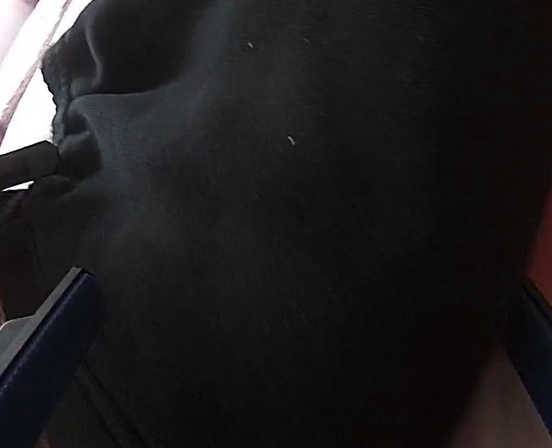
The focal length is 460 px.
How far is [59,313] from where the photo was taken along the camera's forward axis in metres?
0.10

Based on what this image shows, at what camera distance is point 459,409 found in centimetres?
11.0

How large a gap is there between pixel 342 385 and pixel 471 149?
6.9 centimetres

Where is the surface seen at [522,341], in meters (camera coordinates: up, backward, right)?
(-0.029, -0.092, 0.055)

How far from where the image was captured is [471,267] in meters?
0.11

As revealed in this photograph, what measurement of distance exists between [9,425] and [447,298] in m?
0.10

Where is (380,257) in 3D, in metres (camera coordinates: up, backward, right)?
(-0.009, -0.116, 0.026)

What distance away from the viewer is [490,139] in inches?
4.19

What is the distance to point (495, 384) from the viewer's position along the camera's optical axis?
10.7 cm

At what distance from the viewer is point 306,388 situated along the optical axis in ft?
0.40

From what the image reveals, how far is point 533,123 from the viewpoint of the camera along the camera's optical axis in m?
0.11

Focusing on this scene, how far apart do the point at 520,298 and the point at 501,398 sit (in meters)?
0.03

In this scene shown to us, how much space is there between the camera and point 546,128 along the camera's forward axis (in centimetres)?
10.6

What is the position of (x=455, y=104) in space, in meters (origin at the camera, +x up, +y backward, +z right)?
(0.030, -0.109, 0.046)

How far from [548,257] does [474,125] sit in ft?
0.13

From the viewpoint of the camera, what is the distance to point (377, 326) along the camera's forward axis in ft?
0.38
